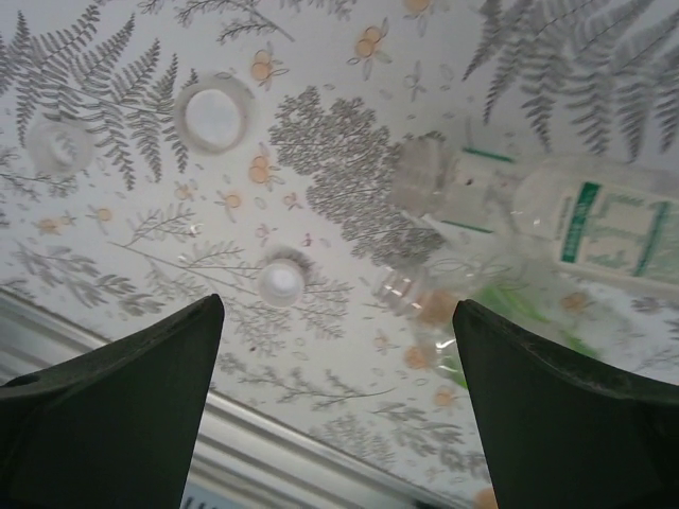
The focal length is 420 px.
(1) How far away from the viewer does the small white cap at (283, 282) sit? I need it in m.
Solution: ~0.271 meters
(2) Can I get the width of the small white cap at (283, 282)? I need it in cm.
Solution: ~3.1 centimeters
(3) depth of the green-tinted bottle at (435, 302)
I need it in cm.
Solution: ~27.7 centimeters
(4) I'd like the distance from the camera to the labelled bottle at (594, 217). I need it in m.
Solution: ~0.198 meters
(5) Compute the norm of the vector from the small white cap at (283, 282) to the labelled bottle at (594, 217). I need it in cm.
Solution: ~17.8 centimeters
